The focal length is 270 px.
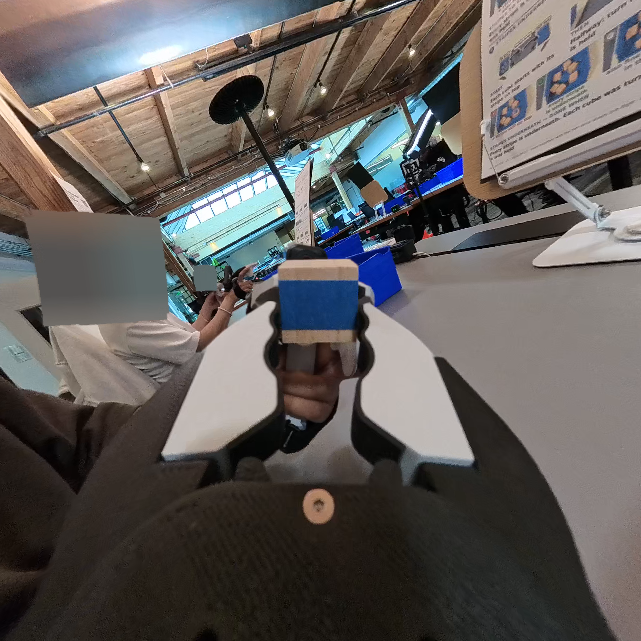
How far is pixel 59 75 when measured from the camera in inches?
68.39

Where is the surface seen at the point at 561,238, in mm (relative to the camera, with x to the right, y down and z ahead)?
(385, -132, 430)

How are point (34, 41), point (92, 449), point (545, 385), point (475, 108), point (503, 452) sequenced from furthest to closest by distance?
1. point (34, 41)
2. point (475, 108)
3. point (92, 449)
4. point (545, 385)
5. point (503, 452)

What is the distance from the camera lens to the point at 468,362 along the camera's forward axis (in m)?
0.30

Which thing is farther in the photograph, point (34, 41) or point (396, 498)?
point (34, 41)

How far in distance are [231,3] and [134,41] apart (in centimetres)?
72.7

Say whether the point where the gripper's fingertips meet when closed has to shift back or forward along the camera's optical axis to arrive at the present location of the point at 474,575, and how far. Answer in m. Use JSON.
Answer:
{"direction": "back", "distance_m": 0.103}

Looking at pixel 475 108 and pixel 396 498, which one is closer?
pixel 396 498

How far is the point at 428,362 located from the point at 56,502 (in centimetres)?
36.9

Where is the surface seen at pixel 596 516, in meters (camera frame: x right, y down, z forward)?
(0.148, 0.105, 0.144)

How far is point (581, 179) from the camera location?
2.81 meters

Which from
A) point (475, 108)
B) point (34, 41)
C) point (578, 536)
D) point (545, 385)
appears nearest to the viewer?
point (578, 536)

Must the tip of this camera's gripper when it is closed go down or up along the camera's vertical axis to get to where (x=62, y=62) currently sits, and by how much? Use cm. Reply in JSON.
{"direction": "up", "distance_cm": 162.9}

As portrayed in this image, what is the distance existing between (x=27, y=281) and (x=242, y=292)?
4.54 metres

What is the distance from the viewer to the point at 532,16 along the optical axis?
0.31 m

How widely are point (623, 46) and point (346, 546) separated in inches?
17.51

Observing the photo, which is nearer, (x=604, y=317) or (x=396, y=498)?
(x=396, y=498)

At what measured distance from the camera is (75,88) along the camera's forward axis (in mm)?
1831

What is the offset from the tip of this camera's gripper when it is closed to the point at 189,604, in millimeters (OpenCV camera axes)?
(-19, 48, -106)

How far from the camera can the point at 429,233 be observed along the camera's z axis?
2959 mm

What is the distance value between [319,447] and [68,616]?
0.917 feet

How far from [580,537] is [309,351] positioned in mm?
191

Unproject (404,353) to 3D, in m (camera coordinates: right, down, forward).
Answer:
(0.030, 0.012, 0.096)

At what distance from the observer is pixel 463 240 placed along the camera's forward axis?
2.288 ft

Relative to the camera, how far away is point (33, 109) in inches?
100.16

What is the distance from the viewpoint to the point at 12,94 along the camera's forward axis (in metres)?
2.21

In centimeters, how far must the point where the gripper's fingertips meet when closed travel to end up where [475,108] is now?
43.9
